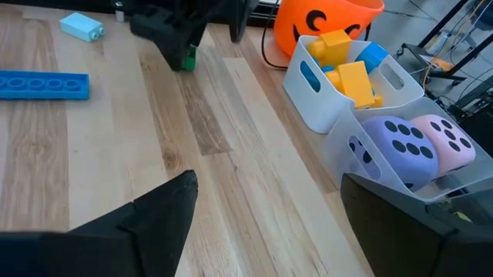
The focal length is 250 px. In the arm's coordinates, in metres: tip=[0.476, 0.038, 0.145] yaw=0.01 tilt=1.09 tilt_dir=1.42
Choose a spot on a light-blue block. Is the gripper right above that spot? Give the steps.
Light-blue block: at (79, 26)
Where the gripper would land: (208, 269)
Offset right in the image: about -0.210 m
Offset up in the image: about 0.279 m
Image right, in the arm's axes = (cos(yaw), sin(yaw)) = (cos(0.01), sin(0.01)) = (1.000, 0.010)
Image up, in the arm's axes = (-sin(yaw), cos(yaw)) = (-0.010, 1.000)
Move = offset right * image right + offset up * image up = -0.210 * (1.000, 0.010) + 0.279 * (-0.010, 1.000) = (-0.213, 0.277) m
Target = tip + move = (0.476, 0.038) + (-0.213, 0.277) = (0.263, 0.315) m
Distance to move = sqrt((-0.213)^2 + 0.277^2) = 0.349 m
Lined up (within 0.02 m)? 0.349 >= 0.02, so no
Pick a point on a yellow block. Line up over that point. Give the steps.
Yellow block: at (327, 48)
Where the gripper would land: (208, 269)
Offset right in the image: about 0.137 m
Offset up in the image: about 0.296 m
Image right, in the arm's axes = (cos(yaw), sin(yaw)) = (cos(0.01), sin(0.01)) = (1.000, 0.010)
Image up, in the arm's axes = (-sin(yaw), cos(yaw)) = (-0.010, 1.000)
Move = offset right * image right + offset up * image up = 0.137 * (1.000, 0.010) + 0.296 * (-0.010, 1.000) = (0.134, 0.297) m
Target = tip + move = (0.476, 0.038) + (0.134, 0.297) = (0.610, 0.335) m
Distance to move = sqrt(0.134^2 + 0.297^2) = 0.326 m
Lined up before the move (within 0.02 m)? 0.326 >= 0.02, so no
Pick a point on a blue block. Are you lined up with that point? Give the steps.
Blue block: at (25, 85)
Where the gripper would land: (208, 269)
Offset right in the image: about -0.217 m
Offset up in the image: about 0.159 m
Image right, in the arm's axes = (cos(yaw), sin(yaw)) = (cos(0.01), sin(0.01)) = (1.000, 0.010)
Image up, in the arm's axes = (-sin(yaw), cos(yaw)) = (-0.010, 1.000)
Move = offset right * image right + offset up * image up = -0.217 * (1.000, 0.010) + 0.159 * (-0.010, 1.000) = (-0.219, 0.157) m
Target = tip + move = (0.476, 0.038) + (-0.219, 0.157) = (0.257, 0.195) m
Distance to move = sqrt((-0.219)^2 + 0.157^2) = 0.269 m
Lined up (within 0.02 m)? 0.269 >= 0.02, so no
